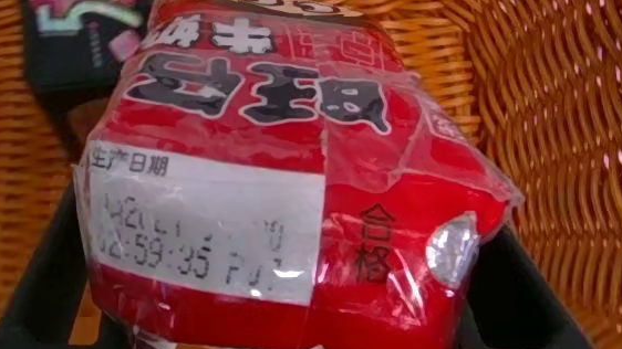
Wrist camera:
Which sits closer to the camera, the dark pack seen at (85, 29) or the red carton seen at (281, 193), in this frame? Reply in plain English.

The red carton is the nearer one.

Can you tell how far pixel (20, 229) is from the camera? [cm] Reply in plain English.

Roughly 27.6 cm.

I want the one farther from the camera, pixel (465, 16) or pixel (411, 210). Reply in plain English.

Probably pixel (465, 16).

